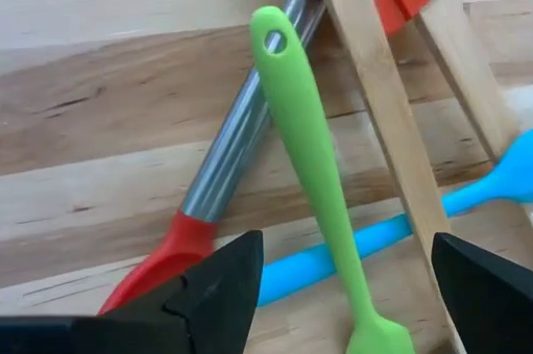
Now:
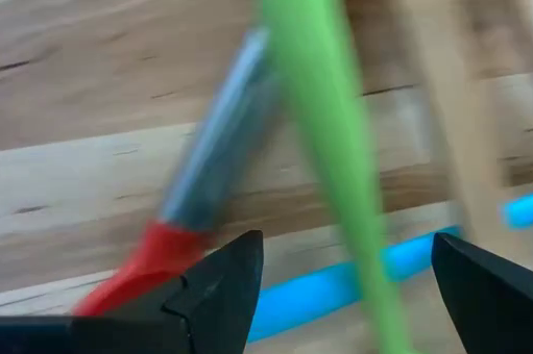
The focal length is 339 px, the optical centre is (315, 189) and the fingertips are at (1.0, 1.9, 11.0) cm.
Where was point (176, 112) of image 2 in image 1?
[193, 134]
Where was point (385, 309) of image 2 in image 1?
[356, 283]
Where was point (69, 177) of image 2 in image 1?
[112, 184]
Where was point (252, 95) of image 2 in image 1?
[252, 121]
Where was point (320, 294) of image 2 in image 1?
[305, 268]
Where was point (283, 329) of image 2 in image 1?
[275, 299]
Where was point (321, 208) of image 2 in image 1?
[304, 204]
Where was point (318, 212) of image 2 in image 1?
[302, 207]
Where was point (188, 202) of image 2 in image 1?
[203, 202]
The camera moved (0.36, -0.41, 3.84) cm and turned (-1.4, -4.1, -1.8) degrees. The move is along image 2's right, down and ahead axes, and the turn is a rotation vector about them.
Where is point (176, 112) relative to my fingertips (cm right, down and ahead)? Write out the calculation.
Match in image 1: (193, 134)
Lens distortion: small
Corrected for the turn = (193, 134) rotated by (1.4, 4.1, 1.8) degrees = (221, 123)
Shift in x = 221 - 176 = 45 px
Pixels from centre = 221 - 315 = -94 px
Depth = (focal length × move right - pixels from centre × move ahead) / shift = (339 × 0.36 - (-94) × 3.84) / 45 = (122.04 - (-360.96)) / 45 = 483 / 45 = 10.7 cm
Right of the camera = (x - centre x) × depth / focal length = (176 - 315) × 10.7 / 339 = -4.4 cm
Down from the camera = (y - centre y) × depth / focal length = (112 - 189) × 10.7 / 339 = -2.4 cm
From the fingertips = (right, down, depth) - fingertips = (-4.4, -2.4, 10.7) - (1.0, 1.9, 11.0) = (-5.4, -4.3, -0.3) cm
Is that point where the fingertips would close? no
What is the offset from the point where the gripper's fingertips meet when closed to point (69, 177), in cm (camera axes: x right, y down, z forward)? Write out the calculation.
Match in image 1: (112, 184)
Lens distortion: small
Corrected for the turn = (112, 184) rotated by (1.4, 4.1, 1.8) degrees = (144, 170)
Shift in x = 144 - 69 = 75 px
Pixels from centre = 144 - 315 = -171 px
Depth = (focal length × move right - pixels from centre × move ahead) / shift = (339 × 0.36 - (-171) × 3.84) / 75 = (122.04 - (-656.64)) / 75 = 778.68 / 75 = 10.4 cm
Right of the camera = (x - centre x) × depth / focal length = (69 - 315) × 10.4 / 339 = -7.5 cm
Down from the camera = (y - centre y) × depth / focal length = (177 - 189) × 10.4 / 339 = -0.4 cm
From the fingertips = (right, down, depth) - fingertips = (-7.5, -0.4, 10.4) - (1.0, 1.9, 11.0) = (-8.5, -2.3, -0.6) cm
Is that point where the fingertips would close? no
